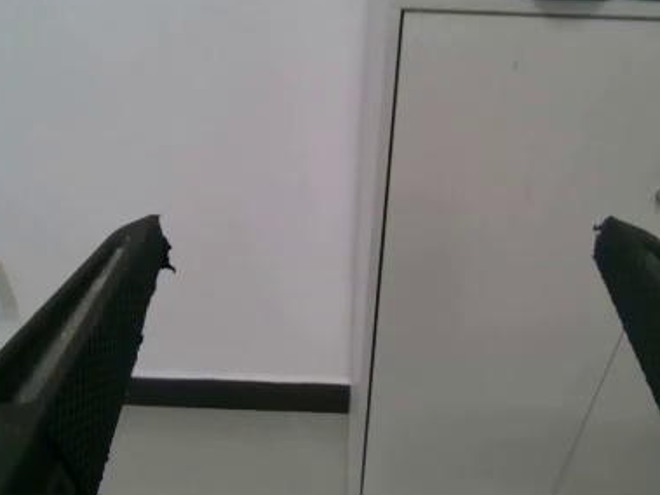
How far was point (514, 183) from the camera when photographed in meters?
0.509

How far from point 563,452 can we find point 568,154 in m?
0.457

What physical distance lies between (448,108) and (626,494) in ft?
2.233

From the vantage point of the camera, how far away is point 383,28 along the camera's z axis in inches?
17.03

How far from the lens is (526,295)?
585mm

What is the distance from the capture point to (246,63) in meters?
0.757

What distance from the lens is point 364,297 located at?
57.2 cm

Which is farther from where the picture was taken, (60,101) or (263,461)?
(263,461)

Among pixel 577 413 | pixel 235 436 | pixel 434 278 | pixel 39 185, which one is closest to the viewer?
pixel 434 278

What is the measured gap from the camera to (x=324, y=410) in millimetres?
1094

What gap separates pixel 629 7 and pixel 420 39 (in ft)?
0.531

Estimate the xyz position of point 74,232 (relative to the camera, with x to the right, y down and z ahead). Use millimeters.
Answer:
(-407, -23, 890)

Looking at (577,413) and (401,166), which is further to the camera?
(577,413)

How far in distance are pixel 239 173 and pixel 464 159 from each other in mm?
427

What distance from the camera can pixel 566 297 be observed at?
0.587 meters

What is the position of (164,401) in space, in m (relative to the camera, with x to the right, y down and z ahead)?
(-0.320, 0.296, 1.076)

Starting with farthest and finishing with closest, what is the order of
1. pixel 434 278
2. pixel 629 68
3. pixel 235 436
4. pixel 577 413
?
pixel 235 436, pixel 577 413, pixel 434 278, pixel 629 68

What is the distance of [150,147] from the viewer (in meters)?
0.817

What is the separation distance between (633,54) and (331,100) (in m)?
0.414

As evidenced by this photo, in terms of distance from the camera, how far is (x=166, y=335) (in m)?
1.002

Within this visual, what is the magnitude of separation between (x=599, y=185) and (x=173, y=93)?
21.84 inches

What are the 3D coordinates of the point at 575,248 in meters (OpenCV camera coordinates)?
(0.240, 0.001, 0.550)

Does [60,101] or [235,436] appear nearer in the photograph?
[60,101]
